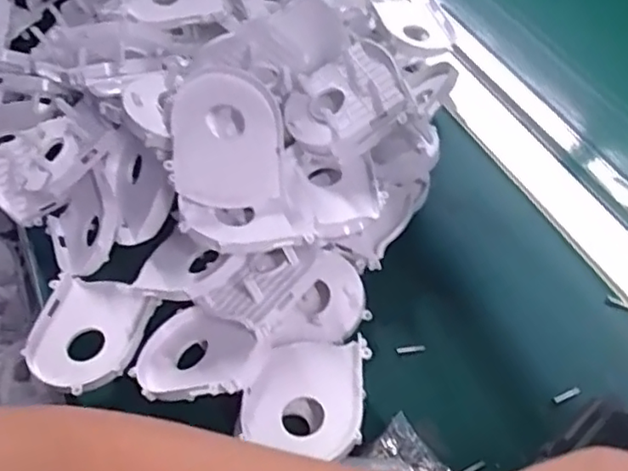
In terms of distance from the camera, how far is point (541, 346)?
0.396m

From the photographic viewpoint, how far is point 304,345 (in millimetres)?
389

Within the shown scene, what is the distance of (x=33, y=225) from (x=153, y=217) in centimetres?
13.1

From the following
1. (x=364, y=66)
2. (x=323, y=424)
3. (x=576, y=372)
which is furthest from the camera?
(x=364, y=66)

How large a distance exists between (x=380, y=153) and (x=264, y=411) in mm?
193

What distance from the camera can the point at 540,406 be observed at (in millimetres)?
375

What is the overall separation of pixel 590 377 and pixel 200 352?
239 millimetres

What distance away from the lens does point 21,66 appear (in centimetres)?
53.7

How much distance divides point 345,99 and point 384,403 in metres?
0.197

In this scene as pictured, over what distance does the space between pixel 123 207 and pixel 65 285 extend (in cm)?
6.3

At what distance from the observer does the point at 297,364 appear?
37.8 cm

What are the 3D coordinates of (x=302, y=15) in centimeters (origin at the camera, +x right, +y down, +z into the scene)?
(-0.8, -15.3, 44.7)

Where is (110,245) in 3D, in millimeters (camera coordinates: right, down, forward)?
(-133, 6, 430)

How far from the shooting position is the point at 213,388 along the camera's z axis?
1.151 ft

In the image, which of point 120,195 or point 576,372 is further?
point 120,195

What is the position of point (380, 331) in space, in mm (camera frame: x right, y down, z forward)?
(43, 62, 413)

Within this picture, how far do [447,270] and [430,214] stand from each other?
45mm

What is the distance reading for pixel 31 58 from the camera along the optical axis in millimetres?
532

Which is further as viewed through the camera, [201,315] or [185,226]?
[201,315]

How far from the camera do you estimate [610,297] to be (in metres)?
0.414

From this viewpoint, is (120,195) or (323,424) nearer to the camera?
(323,424)

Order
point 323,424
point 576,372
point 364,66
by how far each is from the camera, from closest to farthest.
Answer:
point 323,424 < point 576,372 < point 364,66

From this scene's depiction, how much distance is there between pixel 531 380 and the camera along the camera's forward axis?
0.383 meters
